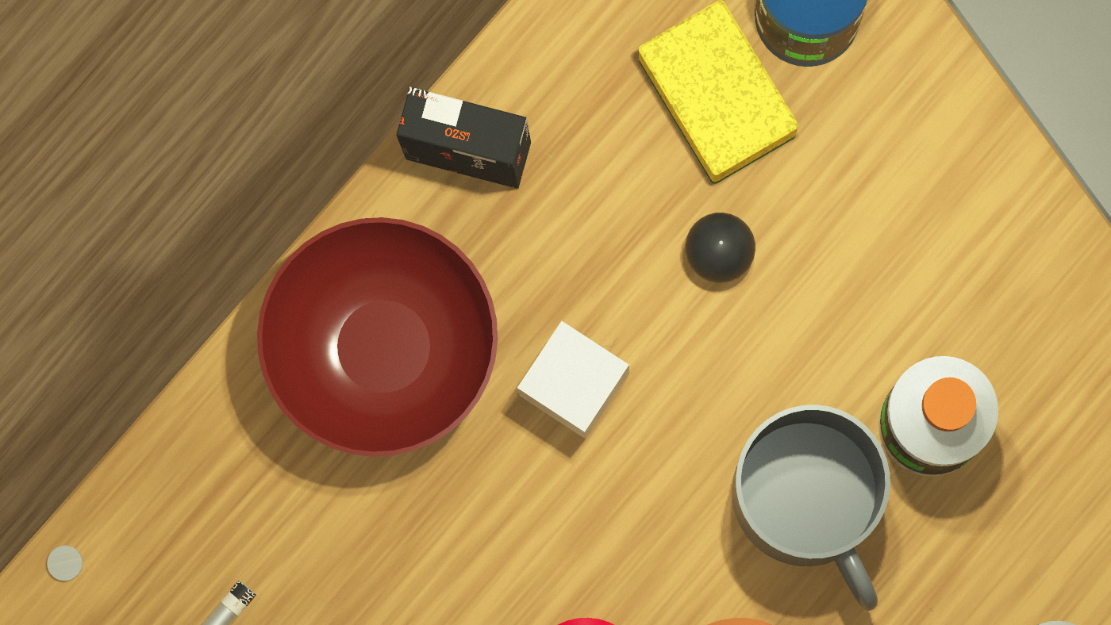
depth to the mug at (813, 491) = 2.05 metres
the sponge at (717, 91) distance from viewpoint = 2.05 metres
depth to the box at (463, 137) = 2.00 metres
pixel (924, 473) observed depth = 2.04 metres
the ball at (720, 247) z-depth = 2.04 metres
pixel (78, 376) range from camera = 2.93 metres
